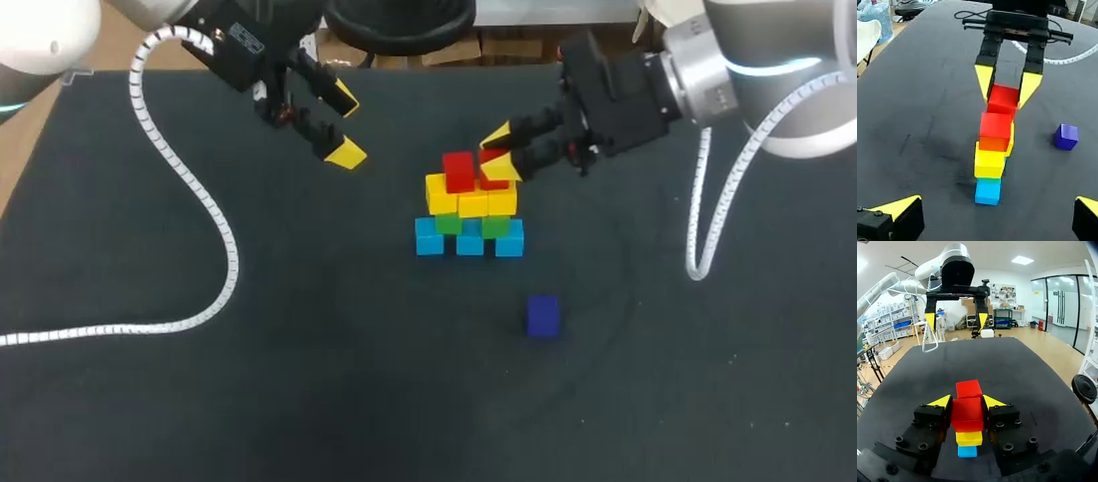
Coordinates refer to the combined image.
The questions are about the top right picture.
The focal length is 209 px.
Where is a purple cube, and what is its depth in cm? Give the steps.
Position in the image: (1066, 135)
Edge pixels: (1066, 124), (1066, 150)
Span in the image = 150 - 124 = 26 px
True span ≈ 4.3 cm
Depth = focal length × true span / span in the image = 209 × 4.3 / 26 = 34.6 cm
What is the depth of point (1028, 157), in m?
0.33
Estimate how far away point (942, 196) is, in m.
0.27
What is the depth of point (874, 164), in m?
0.28
